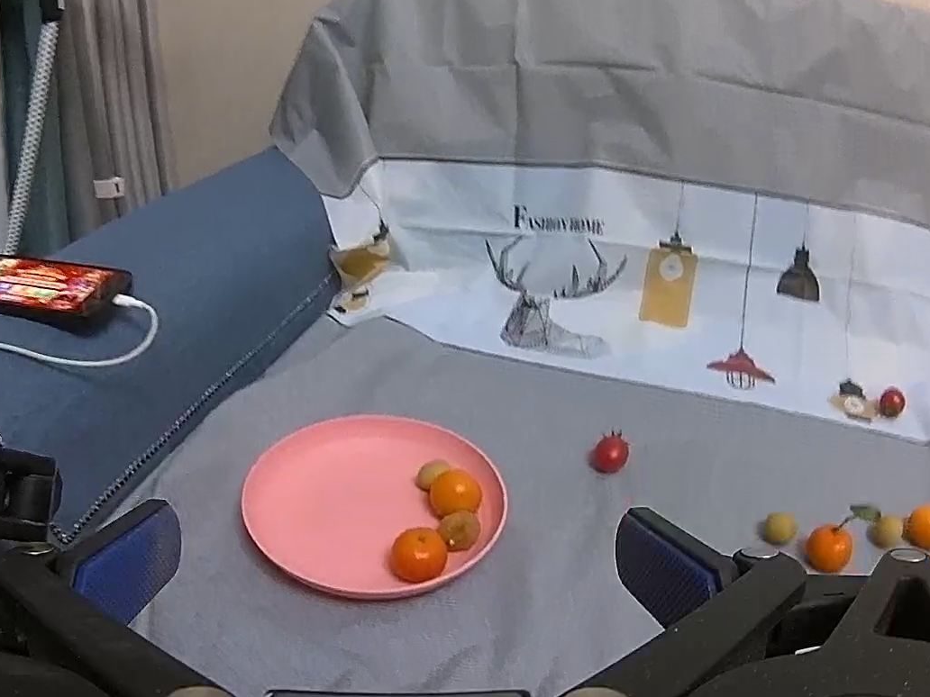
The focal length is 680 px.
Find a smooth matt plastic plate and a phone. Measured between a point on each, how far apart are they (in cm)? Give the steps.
Smooth matt plastic plate: at (327, 502), depth ≈ 51.6 cm
Phone: at (42, 290), depth ≈ 47.7 cm
Gap in the image plane ≈ 27.9 cm
Depth gap = 51.6 - 47.7 = 3.9 cm
Straight-line distance = sqrt(gap in the image plane^2 + depth gap^2) = sqrt(27.9^2 + 3.9^2) = 28.2 cm
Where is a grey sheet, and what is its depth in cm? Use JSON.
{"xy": [568, 595], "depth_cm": 43.6}
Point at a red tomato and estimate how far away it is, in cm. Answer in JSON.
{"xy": [608, 457], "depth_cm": 55.5}
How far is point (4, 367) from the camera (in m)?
0.411
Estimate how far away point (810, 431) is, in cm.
57.7
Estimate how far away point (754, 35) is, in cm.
67.2
